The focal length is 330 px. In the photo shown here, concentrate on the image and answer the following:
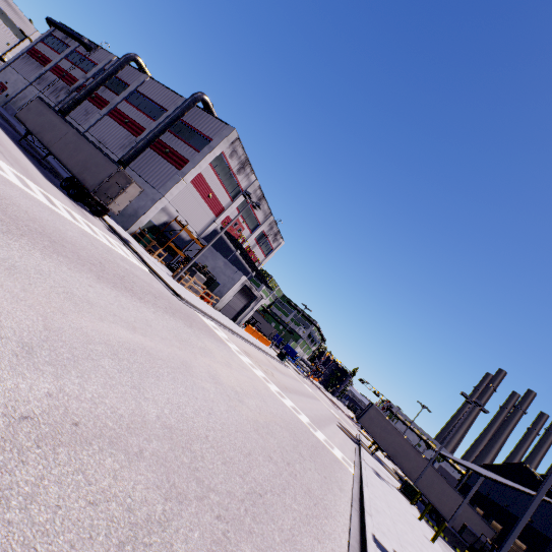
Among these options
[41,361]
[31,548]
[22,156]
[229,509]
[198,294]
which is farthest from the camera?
[198,294]

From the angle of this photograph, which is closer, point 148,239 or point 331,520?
point 331,520

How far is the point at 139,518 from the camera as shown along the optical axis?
393 cm

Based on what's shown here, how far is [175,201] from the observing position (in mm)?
33709

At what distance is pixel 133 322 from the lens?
10.2 m

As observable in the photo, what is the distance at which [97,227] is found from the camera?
2136 centimetres

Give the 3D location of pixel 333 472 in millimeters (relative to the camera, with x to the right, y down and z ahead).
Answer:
(2576, 8671, 14341)

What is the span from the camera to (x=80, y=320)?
24.2ft

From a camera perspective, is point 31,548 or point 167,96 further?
point 167,96

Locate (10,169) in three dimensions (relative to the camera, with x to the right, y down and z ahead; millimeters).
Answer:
(-12300, -4963, 15550)

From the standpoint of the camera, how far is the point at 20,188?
45.3 feet

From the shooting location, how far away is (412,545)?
12.7m

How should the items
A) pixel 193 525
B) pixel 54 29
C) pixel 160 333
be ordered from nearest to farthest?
pixel 193 525 < pixel 160 333 < pixel 54 29

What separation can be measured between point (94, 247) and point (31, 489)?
45.2 ft

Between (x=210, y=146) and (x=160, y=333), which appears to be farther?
(x=210, y=146)

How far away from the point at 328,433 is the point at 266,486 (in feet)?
61.1

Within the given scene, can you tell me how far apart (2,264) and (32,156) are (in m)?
26.0

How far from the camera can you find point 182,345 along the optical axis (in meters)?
12.6

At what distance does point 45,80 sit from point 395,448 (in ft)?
210

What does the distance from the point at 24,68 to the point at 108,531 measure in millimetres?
64470

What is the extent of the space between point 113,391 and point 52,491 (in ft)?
8.48

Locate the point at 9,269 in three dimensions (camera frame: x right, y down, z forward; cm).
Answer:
(-540, -13, 681)

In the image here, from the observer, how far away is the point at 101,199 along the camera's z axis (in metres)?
23.4
